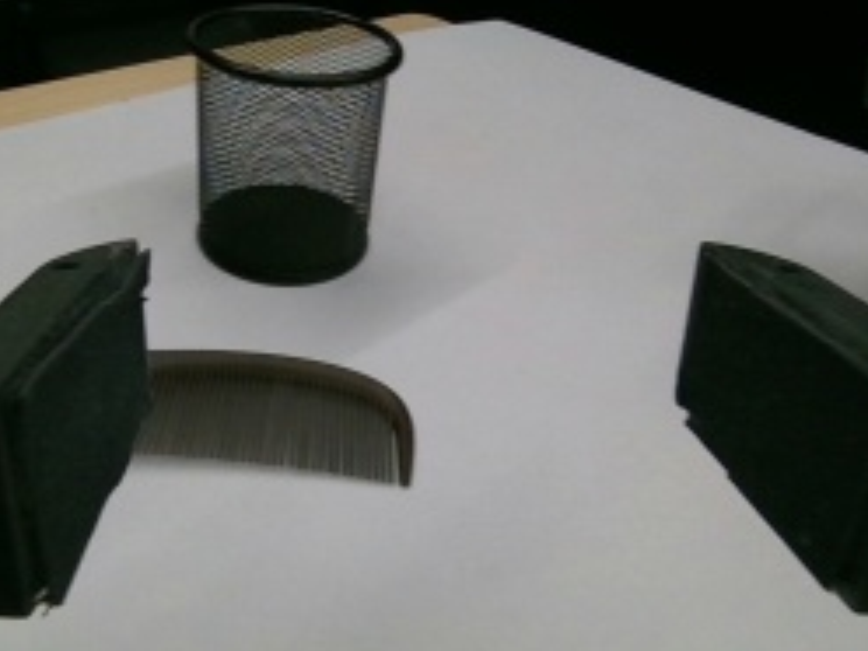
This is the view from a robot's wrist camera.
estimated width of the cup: 0.07 metres
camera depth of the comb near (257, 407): 0.27 metres
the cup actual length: 0.13 metres
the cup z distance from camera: 0.30 metres
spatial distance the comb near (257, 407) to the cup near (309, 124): 0.11 metres
